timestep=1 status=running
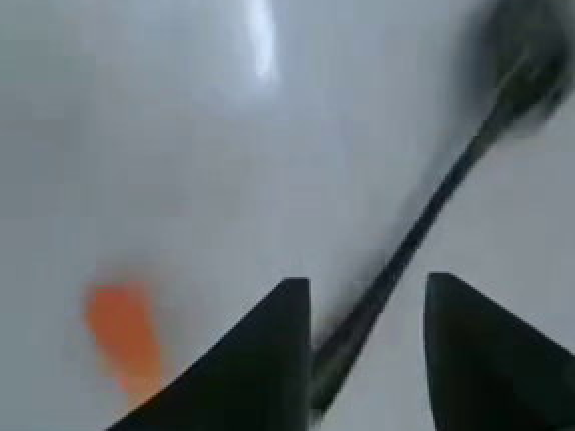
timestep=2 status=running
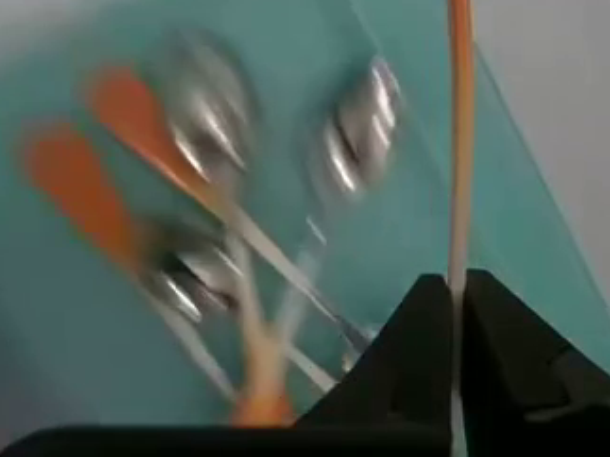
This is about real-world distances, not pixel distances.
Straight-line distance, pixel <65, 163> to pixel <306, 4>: 110 millimetres.
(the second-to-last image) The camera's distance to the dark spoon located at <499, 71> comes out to 220 millimetres.
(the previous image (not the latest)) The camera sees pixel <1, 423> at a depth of 204 millimetres.
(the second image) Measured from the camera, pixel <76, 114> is 232 millimetres away.
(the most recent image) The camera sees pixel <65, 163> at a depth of 234 millimetres.
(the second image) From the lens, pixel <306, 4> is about 243 millimetres away.
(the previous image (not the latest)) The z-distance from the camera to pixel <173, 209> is 204 millimetres.
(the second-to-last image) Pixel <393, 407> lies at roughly 239 millimetres from the camera.
